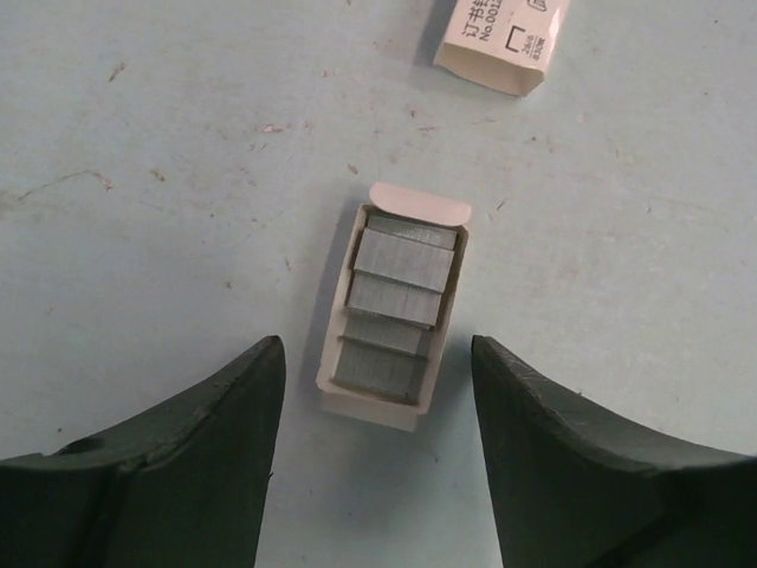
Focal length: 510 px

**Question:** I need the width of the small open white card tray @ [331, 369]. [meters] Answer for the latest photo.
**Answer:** 0.035

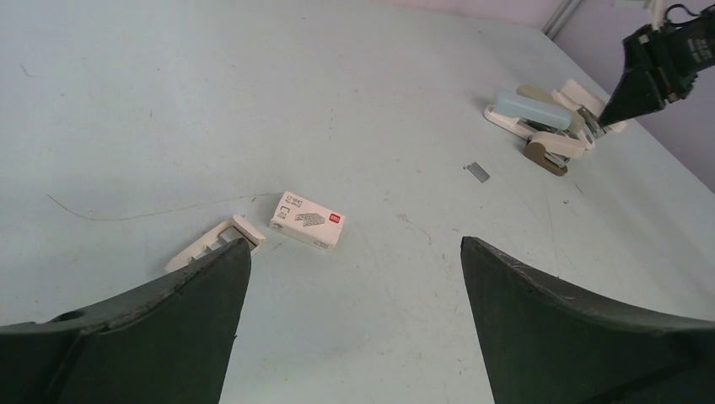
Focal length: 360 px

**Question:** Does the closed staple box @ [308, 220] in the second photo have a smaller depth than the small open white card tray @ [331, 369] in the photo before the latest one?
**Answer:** no

